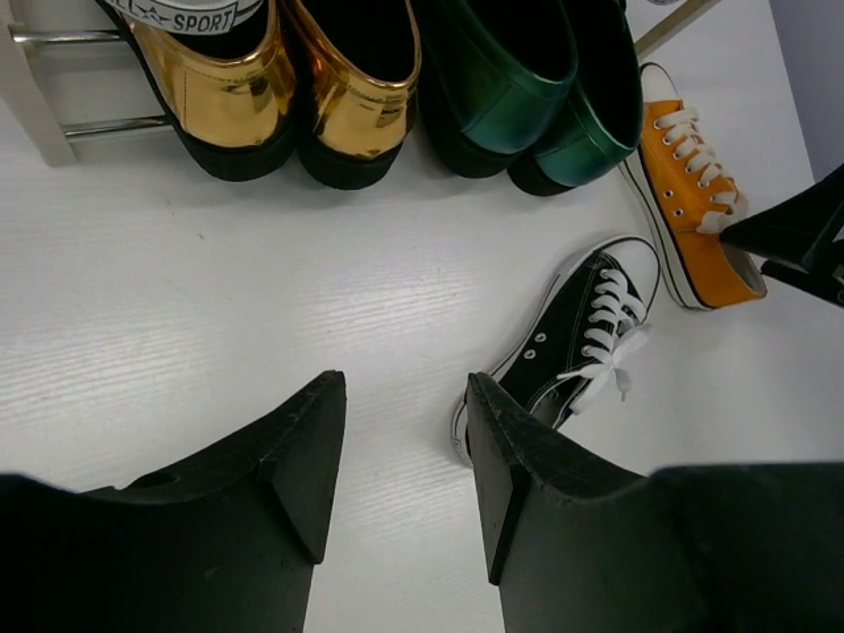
Prompt: To centre the orange shoe in a zoomed-in view, which direction should the view window pan, right or left?
Response: right

Prompt: Suppose the black sneaker were carried across to the other side of the gripper. Would the gripper then be to the right of it, as the camera sees it?
Response: yes

Prompt: To crop the orange shoe out of the photo while keeping the black sneaker, which edge should you trim from: bottom or top?
Response: top

